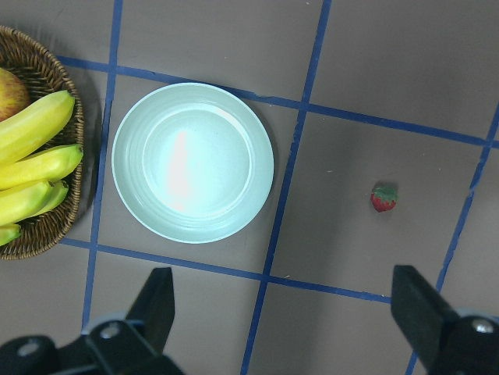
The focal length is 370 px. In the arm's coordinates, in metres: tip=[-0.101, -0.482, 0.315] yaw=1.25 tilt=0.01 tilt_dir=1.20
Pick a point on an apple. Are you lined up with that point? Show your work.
Apple: at (14, 97)
Spot straight below the gripper: (267, 168)
Error right in the picture ≈ -0.276 m
Error up in the picture ≈ 0.088 m
Picture right, in the arm's axes = (cos(yaw), sin(yaw)) = (cos(1.25), sin(1.25)) = (0.315, 0.949)
Picture up, in the arm's axes = (-sin(yaw), cos(yaw)) = (-0.949, 0.315)
Move = error right · picture right + error up · picture up = -0.276 · (0.315, 0.949) + 0.088 · (-0.949, 0.315) = (-0.170, -0.234) m
New position = tip + move = (-0.101, -0.482) + (-0.170, -0.234) = (-0.271, -0.716) m
Distance to move = √((-0.170)² + (-0.234)²) = 0.289 m
Lined up (within 0.02 m)? 0.289 ≥ 0.02, so no
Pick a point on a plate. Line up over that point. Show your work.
Plate: at (192, 159)
Spot straight below the gripper: (267, 168)
Error right in the picture ≈ -0.094 m
Error up in the picture ≈ 0.010 m
Picture right, in the arm's axes = (cos(yaw), sin(yaw)) = (cos(1.25), sin(1.25)) = (0.315, 0.949)
Picture up, in the arm's axes = (-sin(yaw), cos(yaw)) = (-0.949, 0.315)
Move = error right · picture right + error up · picture up = -0.094 · (0.315, 0.949) + 0.010 · (-0.949, 0.315) = (-0.039, -0.086) m
New position = tip + move = (-0.101, -0.482) + (-0.039, -0.086) = (-0.140, -0.568) m
Distance to move = √((-0.039)² + (-0.086)²) = 0.094 m
Lined up before the move (within 0.02 m)? 0.094 ≥ 0.02, so no
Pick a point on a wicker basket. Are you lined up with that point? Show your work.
Wicker basket: at (25, 58)
Spot straight below the gripper: (267, 168)
Error right in the picture ≈ -0.283 m
Error up in the picture ≈ 0.135 m
Picture right, in the arm's axes = (cos(yaw), sin(yaw)) = (cos(1.25), sin(1.25)) = (0.315, 0.949)
Picture up, in the arm's axes = (-sin(yaw), cos(yaw)) = (-0.949, 0.315)
Move = error right · picture right + error up · picture up = -0.283 · (0.315, 0.949) + 0.135 · (-0.949, 0.315) = (-0.217, -0.226) m
New position = tip + move = (-0.101, -0.482) + (-0.217, -0.226) = (-0.318, -0.708) m
Distance to move = √((-0.217)² + (-0.226)²) = 0.313 m
Lined up (within 0.02 m)? 0.313 ≥ 0.02, so no
